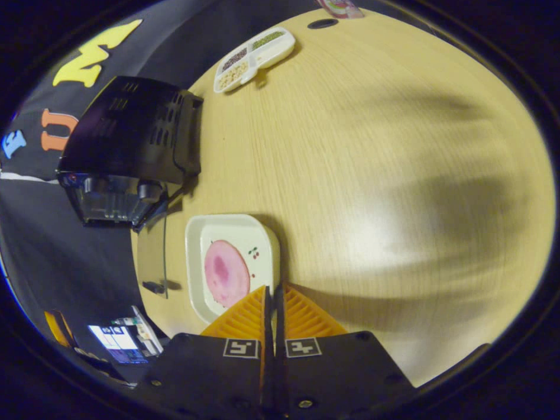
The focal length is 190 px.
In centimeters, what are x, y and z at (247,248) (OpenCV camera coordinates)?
(-2.9, 3.8, 16.3)

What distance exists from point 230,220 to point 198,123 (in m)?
0.22

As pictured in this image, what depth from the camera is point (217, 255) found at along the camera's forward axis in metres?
0.19

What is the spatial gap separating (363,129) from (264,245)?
0.13 metres

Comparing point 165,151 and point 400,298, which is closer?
point 400,298

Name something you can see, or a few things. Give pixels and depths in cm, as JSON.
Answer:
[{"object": "pink food slice", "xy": [226, 273], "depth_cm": 17.5}, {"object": "white plate", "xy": [213, 233], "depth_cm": 19.6}, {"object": "bench", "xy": [376, 174], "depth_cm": 10.4}]

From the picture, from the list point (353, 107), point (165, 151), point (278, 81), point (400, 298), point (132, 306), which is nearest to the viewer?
point (400, 298)

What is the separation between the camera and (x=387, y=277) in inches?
3.72

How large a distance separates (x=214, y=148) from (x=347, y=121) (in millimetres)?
167

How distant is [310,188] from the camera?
0.13m

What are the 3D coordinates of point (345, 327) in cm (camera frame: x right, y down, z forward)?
(4.9, 9.5, 10.4)

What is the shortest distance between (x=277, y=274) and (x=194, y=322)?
23.6cm

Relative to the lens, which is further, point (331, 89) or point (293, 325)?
point (331, 89)

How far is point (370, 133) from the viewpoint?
106mm

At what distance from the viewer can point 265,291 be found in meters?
0.13

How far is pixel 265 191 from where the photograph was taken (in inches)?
6.26

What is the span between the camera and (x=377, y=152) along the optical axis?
10.3 centimetres

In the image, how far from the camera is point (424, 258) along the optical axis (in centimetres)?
8.1
